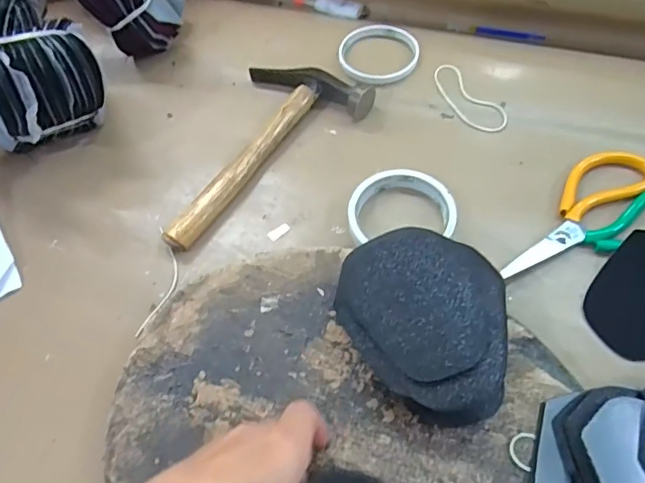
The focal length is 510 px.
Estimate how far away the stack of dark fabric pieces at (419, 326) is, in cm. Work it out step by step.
Opposite edges: (426, 229), (426, 422)
Actual span ≈ 13.6 cm
Span in the image = 422 − 229 = 193 px
Distance from the camera = focal length × actual span ÷ span in the image = 510 × 13.6 ÷ 193 = 35.9 cm
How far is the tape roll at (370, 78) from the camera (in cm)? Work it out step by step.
Opposite edges: (337, 53), (420, 53)
Actual span ≈ 8.9 cm
Span in the image = 420 − 337 = 83 px
Distance from the camera = focal length × actual span ÷ span in the image = 510 × 8.9 ÷ 83 = 54.7 cm
